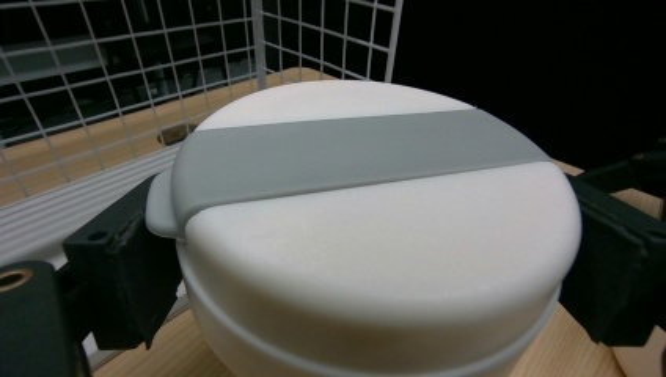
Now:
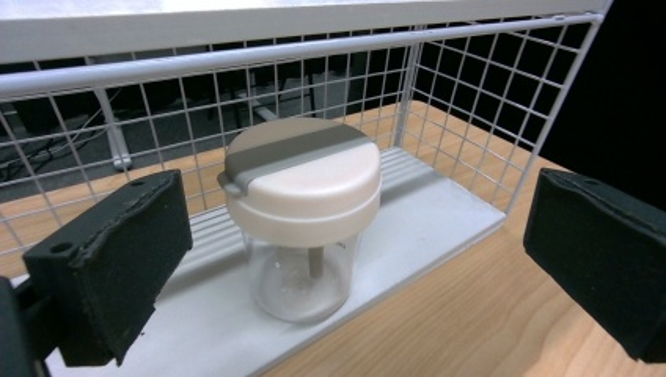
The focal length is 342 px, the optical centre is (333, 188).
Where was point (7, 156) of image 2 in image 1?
out of view
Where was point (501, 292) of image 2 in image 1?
hidden
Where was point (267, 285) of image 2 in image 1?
out of view
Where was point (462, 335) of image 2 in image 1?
hidden
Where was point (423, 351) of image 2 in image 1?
hidden
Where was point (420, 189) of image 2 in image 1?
hidden
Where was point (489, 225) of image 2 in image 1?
hidden
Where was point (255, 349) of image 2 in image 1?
out of view
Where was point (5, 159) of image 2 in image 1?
out of view
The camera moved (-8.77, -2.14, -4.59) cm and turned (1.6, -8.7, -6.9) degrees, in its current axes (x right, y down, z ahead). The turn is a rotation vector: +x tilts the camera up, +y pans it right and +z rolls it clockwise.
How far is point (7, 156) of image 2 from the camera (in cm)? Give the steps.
Same point in image 1: out of view, so can't triangulate
Depth by eye ≈ 151.6 cm
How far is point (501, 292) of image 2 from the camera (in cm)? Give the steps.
Same point in image 1: hidden, so can't triangulate
Depth by eye ≈ 27.4 cm
